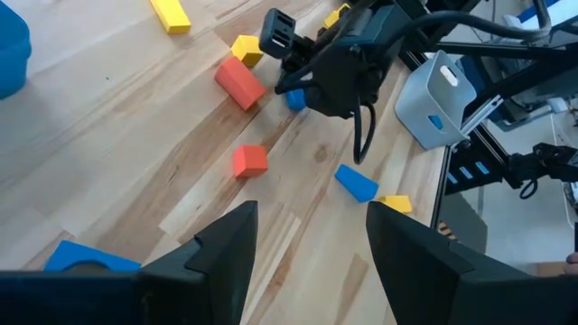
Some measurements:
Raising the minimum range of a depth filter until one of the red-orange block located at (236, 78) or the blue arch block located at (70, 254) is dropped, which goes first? The blue arch block
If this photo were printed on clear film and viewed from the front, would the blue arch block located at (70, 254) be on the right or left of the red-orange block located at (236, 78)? Left
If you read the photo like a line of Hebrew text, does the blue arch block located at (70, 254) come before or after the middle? After
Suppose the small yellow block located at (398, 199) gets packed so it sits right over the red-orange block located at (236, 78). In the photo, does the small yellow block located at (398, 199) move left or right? Left
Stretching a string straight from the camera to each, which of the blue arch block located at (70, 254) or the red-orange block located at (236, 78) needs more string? The red-orange block
